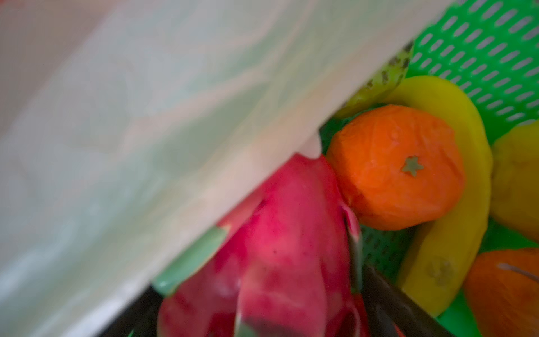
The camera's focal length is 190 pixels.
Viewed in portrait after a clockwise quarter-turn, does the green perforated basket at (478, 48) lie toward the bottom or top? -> bottom
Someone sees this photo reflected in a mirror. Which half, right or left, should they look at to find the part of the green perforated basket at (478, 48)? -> left
